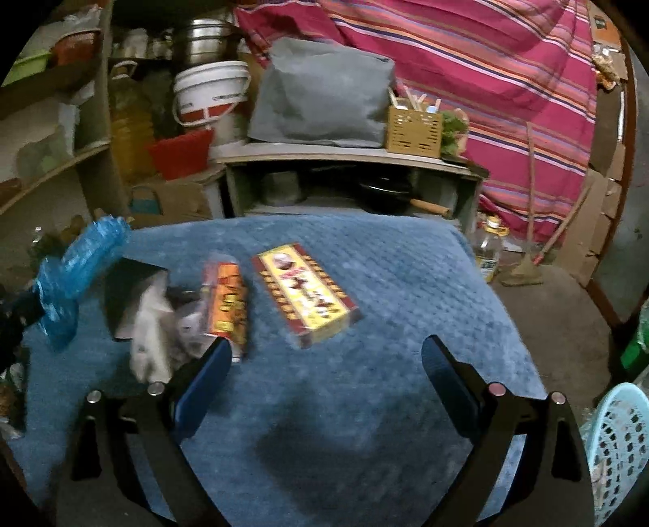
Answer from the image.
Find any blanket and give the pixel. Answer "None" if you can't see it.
x=406, y=264
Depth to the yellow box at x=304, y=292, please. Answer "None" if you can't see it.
Its depth is about 227 millimetres.
